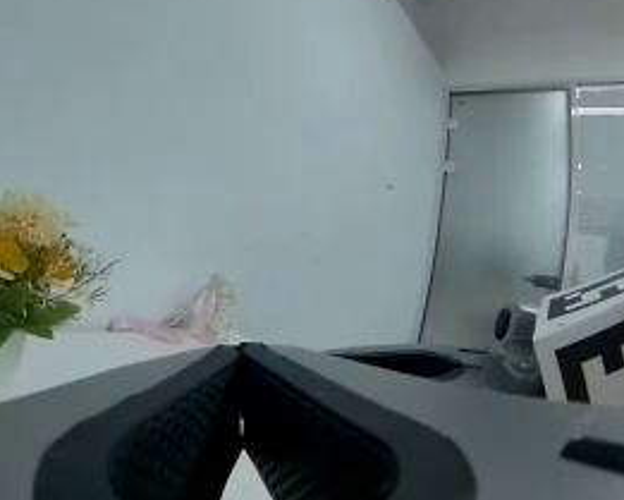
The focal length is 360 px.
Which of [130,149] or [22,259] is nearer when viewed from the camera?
[22,259]

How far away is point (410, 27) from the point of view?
199.2 cm

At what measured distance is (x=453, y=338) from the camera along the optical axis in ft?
8.87

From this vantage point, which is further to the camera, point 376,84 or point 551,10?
point 551,10

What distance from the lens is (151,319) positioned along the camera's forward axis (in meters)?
0.90

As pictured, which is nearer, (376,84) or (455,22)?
(376,84)

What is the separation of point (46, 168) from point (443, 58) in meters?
2.90

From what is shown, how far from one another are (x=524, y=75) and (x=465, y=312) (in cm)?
174.9

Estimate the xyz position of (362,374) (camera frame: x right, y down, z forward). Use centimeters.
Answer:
(1.4, 3.3, 10.0)

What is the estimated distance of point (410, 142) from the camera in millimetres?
2136

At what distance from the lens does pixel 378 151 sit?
180.2 centimetres

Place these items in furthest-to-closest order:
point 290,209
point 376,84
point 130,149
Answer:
point 376,84, point 290,209, point 130,149

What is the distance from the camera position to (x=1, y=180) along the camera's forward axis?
1.739ft

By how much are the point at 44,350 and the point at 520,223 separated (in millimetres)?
2794

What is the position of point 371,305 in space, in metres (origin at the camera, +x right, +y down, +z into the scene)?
(0.317, 0.293, 2.001)

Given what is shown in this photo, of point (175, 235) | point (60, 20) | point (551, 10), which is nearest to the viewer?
point (60, 20)

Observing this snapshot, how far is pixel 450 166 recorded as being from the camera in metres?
2.70

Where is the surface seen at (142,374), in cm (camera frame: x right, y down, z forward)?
(-4.2, 3.4, 8.8)

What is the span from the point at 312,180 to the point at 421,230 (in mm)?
1366

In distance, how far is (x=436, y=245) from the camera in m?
2.75

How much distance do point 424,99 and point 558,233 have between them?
1.32 metres

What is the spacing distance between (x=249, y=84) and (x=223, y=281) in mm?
594

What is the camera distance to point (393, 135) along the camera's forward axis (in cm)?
192.3
